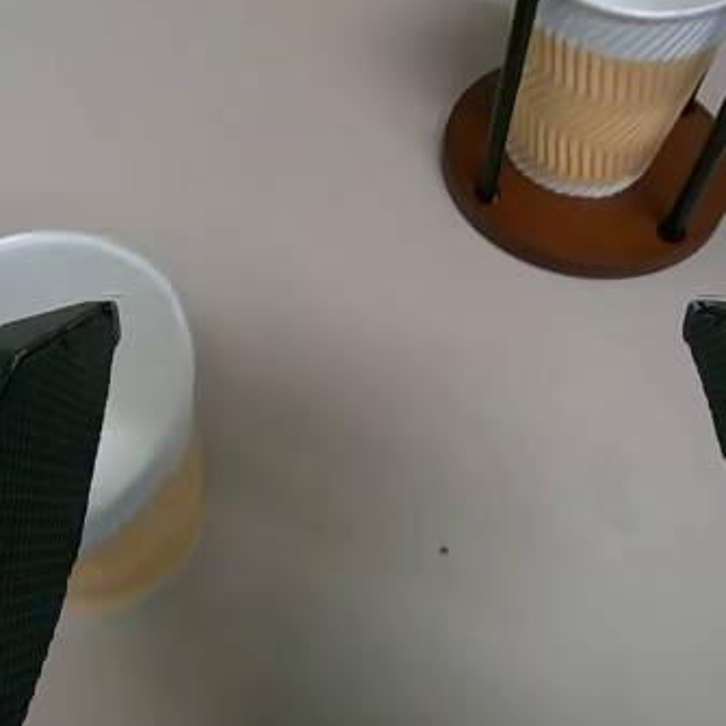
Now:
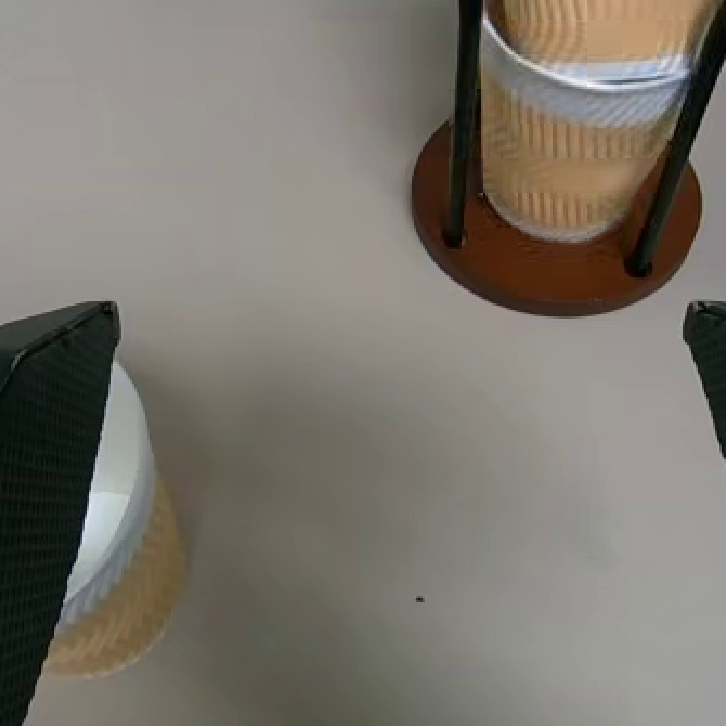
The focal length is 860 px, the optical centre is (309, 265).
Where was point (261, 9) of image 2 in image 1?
out of view
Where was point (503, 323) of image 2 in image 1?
[532, 283]
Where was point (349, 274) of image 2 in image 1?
[375, 225]
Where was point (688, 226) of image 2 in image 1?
[721, 198]
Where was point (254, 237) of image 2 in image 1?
[278, 183]
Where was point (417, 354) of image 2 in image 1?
[443, 308]
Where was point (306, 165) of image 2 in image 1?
[333, 116]
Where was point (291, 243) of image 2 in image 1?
[316, 192]
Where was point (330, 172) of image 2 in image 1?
[358, 124]
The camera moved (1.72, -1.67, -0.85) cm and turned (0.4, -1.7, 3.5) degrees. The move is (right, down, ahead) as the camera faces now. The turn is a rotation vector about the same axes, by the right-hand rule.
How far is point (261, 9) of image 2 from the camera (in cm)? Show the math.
In image 1: out of view, so can't triangulate
Estimated depth ≈ 40.3 cm
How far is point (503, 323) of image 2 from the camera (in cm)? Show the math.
In image 1: (532, 283)
Lens distortion: small
Corrected for the turn = (532, 283) rotated by (-0.4, 1.7, -3.5) degrees = (560, 275)
Shift in x = 560 - 503 = 57 px
Pixels from centre = 560 - 309 = 251 px
Depth = (focal length * move right - pixels from centre * move ahead) / shift = (860 * 1.72 - 251 * (-0.85)) / 57 = (1479.2 - (-213.35)) / 57 = 1692.55 / 57 = 29.7 cm
